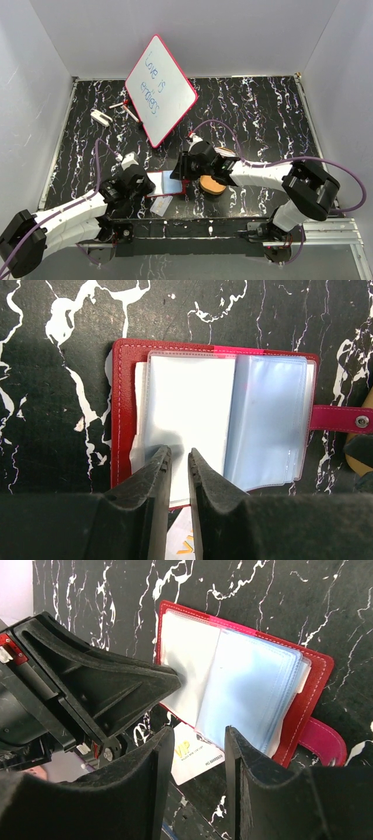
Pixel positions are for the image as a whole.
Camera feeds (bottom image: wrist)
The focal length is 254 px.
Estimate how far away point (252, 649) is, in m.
0.175
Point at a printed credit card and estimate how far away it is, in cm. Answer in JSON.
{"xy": [196, 755], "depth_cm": 24.9}
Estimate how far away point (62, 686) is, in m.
0.174
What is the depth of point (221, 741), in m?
0.209
